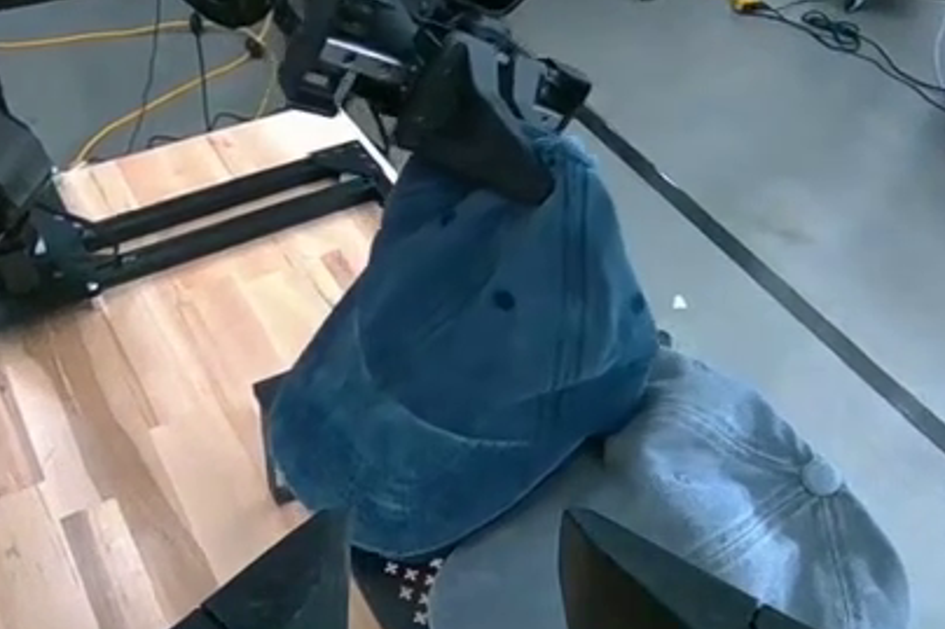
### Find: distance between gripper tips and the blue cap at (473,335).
Approximately 273 mm

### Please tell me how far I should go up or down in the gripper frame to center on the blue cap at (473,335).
Down by 43 mm

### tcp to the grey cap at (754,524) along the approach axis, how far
Approximately 203 mm

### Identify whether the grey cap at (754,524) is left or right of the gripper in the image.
Right

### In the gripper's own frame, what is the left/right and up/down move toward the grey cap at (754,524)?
Right by 152 mm, down by 113 mm

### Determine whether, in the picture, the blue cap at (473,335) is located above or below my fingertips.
Above

